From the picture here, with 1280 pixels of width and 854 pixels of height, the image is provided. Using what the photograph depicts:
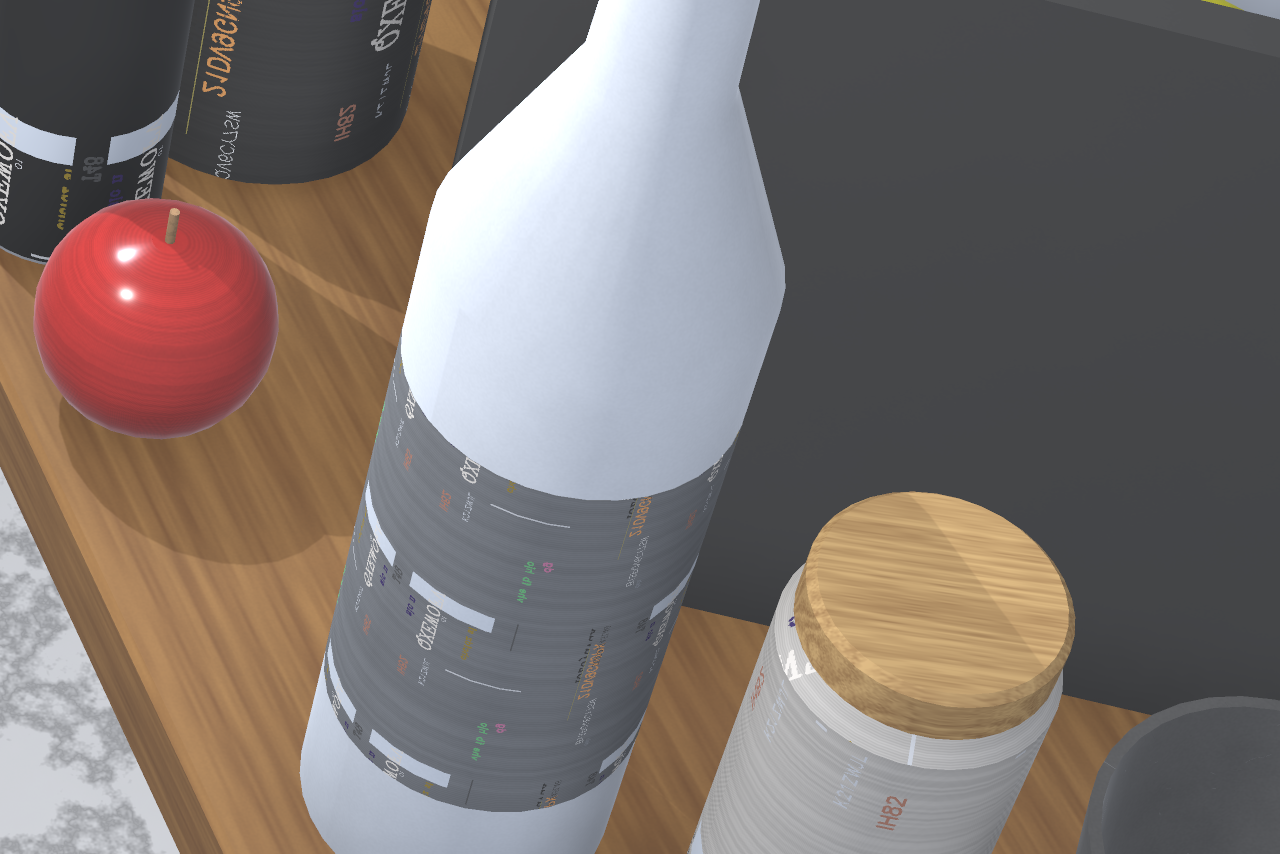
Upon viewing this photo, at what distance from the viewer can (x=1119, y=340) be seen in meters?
0.942

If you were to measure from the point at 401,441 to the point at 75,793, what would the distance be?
124.4 cm

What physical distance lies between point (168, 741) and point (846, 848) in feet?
0.617

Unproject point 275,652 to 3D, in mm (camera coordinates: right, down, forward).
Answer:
(-90, 55, 990)

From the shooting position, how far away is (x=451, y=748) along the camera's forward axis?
906 millimetres

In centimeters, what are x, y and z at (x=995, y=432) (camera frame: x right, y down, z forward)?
(8.5, 0.1, 96.9)

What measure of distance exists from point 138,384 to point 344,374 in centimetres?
8.0

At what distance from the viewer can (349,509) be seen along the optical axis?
3.367ft

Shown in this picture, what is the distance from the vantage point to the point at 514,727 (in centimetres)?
89.8

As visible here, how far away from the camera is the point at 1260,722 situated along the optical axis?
0.909 metres

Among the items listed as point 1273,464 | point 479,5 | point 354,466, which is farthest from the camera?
point 479,5

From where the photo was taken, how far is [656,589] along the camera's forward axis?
34.57 inches

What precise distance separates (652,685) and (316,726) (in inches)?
3.25

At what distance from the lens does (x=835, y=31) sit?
885 millimetres

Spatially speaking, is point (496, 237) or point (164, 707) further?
point (164, 707)

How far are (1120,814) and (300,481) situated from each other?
0.240 meters

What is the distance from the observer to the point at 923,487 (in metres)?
0.985

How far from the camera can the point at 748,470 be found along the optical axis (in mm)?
989

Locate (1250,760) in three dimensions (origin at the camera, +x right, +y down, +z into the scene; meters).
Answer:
(0.139, 0.076, 0.917)

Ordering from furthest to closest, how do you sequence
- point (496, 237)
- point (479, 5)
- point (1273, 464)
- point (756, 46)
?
1. point (479, 5)
2. point (1273, 464)
3. point (756, 46)
4. point (496, 237)

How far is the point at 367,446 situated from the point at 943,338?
172 millimetres

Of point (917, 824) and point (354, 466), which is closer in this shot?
point (917, 824)

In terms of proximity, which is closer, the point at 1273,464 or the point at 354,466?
the point at 1273,464
